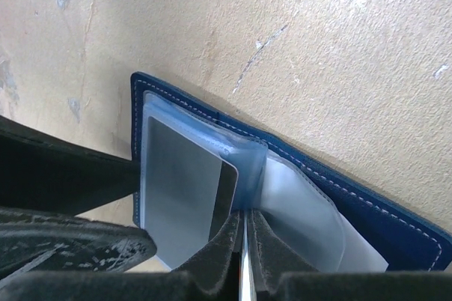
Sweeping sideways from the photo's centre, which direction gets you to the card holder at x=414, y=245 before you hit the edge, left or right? right
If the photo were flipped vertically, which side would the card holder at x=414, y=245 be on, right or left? right
